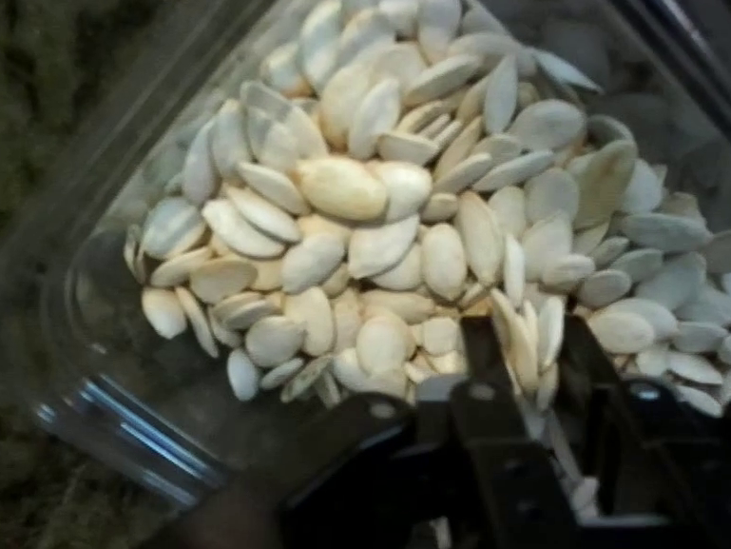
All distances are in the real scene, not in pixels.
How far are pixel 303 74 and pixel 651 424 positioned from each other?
0.314 ft

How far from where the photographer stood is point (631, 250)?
0.164 metres

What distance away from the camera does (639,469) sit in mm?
102

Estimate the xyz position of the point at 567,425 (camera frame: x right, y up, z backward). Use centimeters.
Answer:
(4.2, -3.2, -14.3)

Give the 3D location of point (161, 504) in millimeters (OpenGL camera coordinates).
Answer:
(-67, -76, -230)

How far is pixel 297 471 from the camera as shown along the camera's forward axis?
103mm

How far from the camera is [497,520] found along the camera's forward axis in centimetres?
8.5

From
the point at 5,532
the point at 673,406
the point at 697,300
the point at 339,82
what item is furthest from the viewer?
the point at 5,532

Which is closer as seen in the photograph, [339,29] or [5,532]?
[339,29]

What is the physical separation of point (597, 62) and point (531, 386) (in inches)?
2.88

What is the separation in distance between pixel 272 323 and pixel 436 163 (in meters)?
0.052

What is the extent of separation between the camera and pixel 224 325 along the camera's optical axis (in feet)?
0.519

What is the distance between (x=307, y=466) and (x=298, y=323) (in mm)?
59

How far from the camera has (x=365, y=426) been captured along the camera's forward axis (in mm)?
114

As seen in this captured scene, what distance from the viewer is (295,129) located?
145 millimetres

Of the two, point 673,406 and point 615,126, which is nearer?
point 673,406

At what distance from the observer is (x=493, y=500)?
3.52 inches

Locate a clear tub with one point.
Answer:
[153,433]
